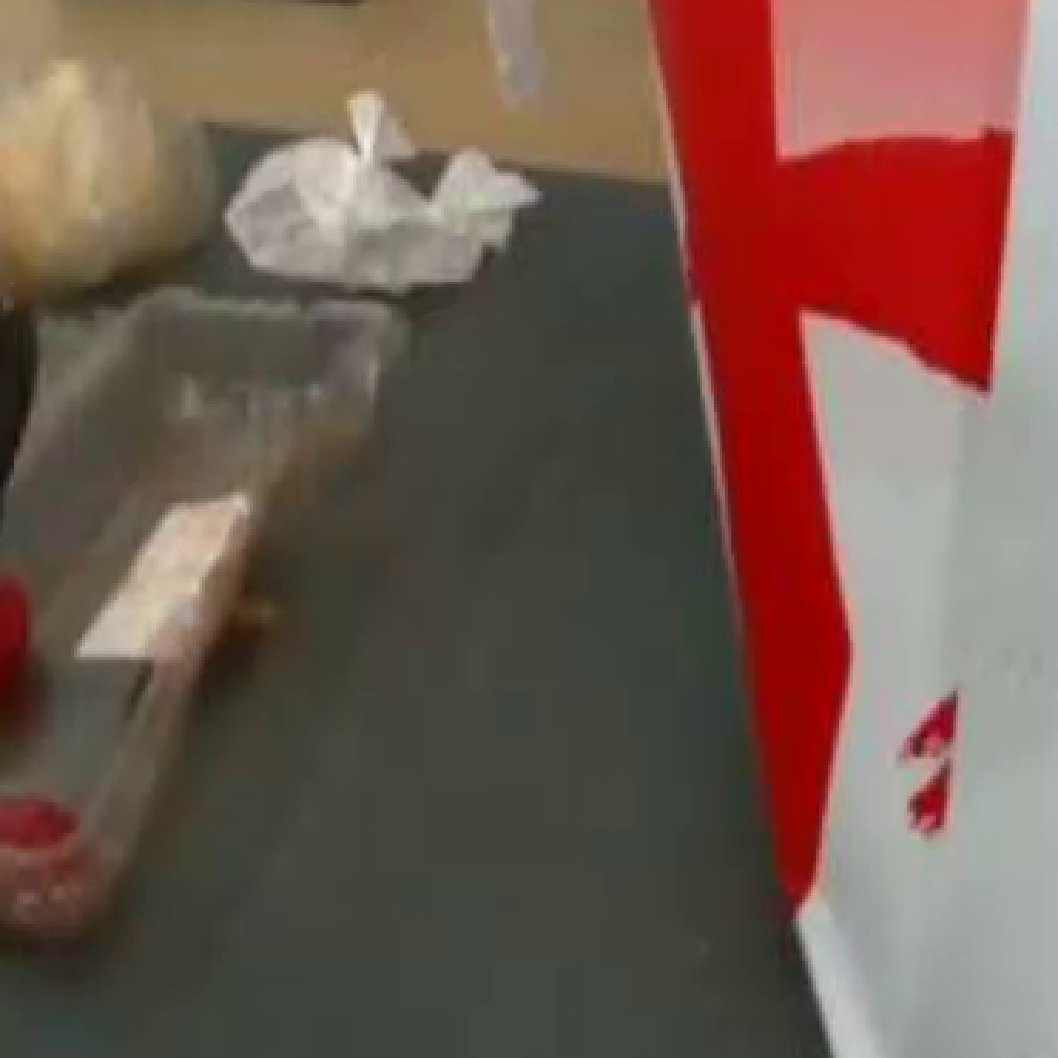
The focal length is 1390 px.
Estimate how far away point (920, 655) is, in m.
0.237
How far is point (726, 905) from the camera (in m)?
0.320
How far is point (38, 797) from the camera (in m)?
0.320
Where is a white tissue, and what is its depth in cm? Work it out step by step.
Location: (325, 211)
Edges: (267, 153), (476, 269)
Span in the image = √((476 - 267)² + (269 - 153)²) = 239 px
True span ≈ 8.5 cm
Distance = focal length × true span / span in the image = 1390 × 8.5 / 239 = 49.4 cm
